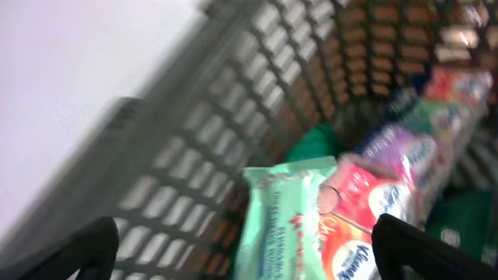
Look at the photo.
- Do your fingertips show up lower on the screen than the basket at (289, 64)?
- yes
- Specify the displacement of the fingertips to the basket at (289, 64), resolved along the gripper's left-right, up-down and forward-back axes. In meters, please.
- 0.04 m to the right, 0.03 m up, 0.21 m forward
